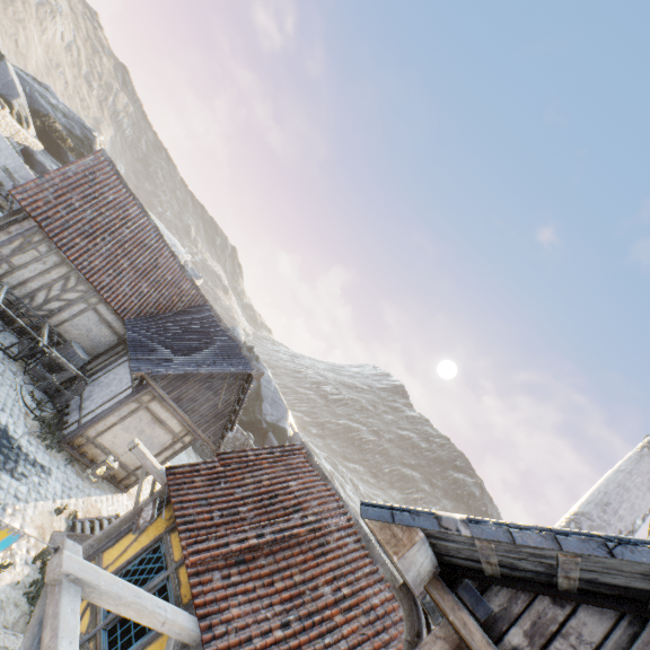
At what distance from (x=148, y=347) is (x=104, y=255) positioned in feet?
14.0

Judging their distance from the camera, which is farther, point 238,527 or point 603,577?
point 238,527

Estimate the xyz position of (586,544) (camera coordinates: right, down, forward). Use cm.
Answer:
(145, 121, 197)

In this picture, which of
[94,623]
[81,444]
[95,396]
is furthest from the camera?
[95,396]

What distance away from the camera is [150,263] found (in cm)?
1603

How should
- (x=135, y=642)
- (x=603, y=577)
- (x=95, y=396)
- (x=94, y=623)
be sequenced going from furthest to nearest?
1. (x=95, y=396)
2. (x=94, y=623)
3. (x=135, y=642)
4. (x=603, y=577)

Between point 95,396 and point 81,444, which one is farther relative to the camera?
point 95,396

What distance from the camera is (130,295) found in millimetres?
14892

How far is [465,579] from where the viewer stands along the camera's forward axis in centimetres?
259

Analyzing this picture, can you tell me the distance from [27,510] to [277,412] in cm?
2377

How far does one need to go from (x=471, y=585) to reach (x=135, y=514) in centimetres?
826

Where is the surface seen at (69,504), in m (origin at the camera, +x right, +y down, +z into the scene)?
(-6.79, 4.80, 9.93)

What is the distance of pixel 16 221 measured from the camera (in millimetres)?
12494

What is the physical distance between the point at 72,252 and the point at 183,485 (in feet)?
31.6

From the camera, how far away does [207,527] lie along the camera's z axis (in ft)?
24.7

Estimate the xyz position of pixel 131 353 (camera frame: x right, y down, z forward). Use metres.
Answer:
(-6.31, 0.94, 12.04)

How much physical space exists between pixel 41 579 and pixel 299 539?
17.3 feet

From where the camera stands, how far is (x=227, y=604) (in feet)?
20.4

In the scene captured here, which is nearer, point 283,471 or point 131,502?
point 283,471

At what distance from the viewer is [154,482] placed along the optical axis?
27.8ft

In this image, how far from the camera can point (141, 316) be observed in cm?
1518

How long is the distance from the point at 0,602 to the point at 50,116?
3245cm

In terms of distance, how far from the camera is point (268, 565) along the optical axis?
720 centimetres
